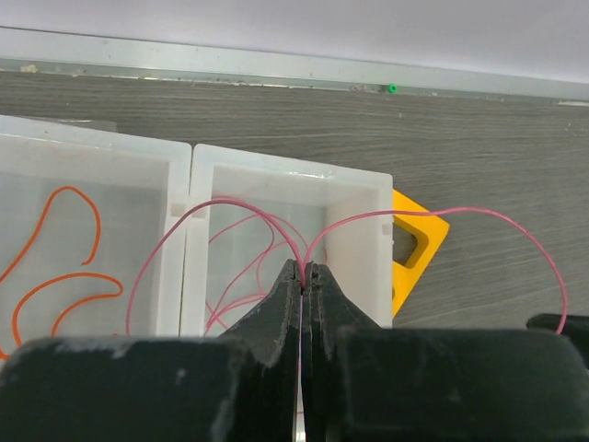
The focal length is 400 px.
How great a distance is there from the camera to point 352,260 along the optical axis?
0.263 meters

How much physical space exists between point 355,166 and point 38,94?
226mm

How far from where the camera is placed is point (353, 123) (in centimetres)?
33.3

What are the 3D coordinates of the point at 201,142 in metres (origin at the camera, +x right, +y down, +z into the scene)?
(-0.066, -0.056, 0.286)

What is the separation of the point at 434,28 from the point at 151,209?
0.869 ft

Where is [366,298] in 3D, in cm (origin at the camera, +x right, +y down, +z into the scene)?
(4.5, 4.8, 24.2)

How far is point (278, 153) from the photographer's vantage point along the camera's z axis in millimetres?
306

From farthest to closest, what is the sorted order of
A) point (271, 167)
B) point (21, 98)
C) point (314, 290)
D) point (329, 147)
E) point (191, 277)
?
point (329, 147) → point (21, 98) → point (271, 167) → point (191, 277) → point (314, 290)

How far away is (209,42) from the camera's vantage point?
12.19 inches

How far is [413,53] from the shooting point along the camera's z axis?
362mm

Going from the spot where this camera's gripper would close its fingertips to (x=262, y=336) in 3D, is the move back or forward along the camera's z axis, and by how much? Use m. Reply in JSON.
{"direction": "back", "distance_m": 0.070}

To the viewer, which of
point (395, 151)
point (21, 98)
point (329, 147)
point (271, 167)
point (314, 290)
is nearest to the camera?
point (314, 290)

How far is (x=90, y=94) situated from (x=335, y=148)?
178mm

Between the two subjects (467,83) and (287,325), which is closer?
(287,325)

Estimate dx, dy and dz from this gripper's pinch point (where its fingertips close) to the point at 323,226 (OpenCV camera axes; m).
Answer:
(0.018, -0.014, 0.157)

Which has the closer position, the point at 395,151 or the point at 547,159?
the point at 395,151

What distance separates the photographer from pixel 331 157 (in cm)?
32.2

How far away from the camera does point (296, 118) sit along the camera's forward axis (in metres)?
0.315

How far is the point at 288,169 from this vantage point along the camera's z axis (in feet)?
0.722

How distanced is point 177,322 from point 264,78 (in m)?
0.214

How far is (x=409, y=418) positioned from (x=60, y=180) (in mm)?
266

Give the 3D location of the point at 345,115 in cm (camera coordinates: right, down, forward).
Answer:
(4.3, -8.8, 33.1)

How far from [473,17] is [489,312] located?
257mm

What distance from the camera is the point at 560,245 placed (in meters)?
0.405

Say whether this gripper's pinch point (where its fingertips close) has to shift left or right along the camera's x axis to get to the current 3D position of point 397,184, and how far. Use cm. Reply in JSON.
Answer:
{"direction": "right", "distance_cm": 8.4}

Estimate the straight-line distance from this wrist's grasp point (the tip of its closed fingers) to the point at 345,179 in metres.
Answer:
0.097

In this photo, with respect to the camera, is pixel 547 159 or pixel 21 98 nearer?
pixel 21 98
